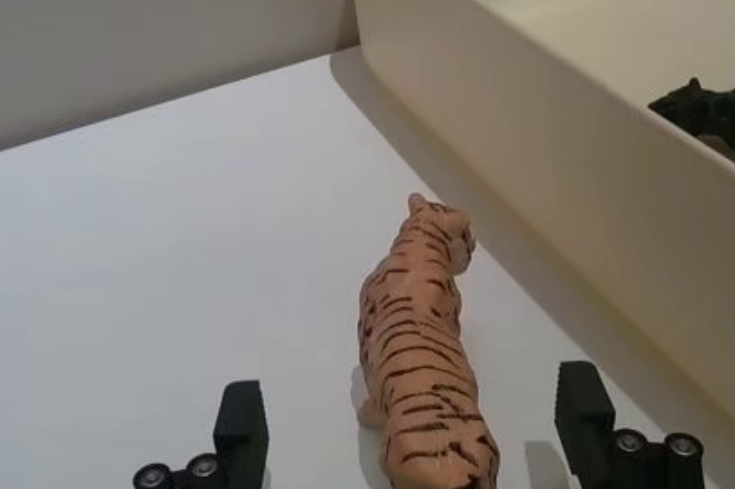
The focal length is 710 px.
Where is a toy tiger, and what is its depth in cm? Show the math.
Location: (421, 372)
Opposite edges: (361, 377), (470, 364)
Size in pixels = sqrt((470 - 361)**2 + (377 - 364)**2) = 110 px
Real size ~ 2.4 cm
Depth = focal length * real size / size in pixels = 710 * 2.4 / 110 = 15.5 cm
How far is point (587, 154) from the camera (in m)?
0.187
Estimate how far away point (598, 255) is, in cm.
20.6
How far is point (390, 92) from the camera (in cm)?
30.1
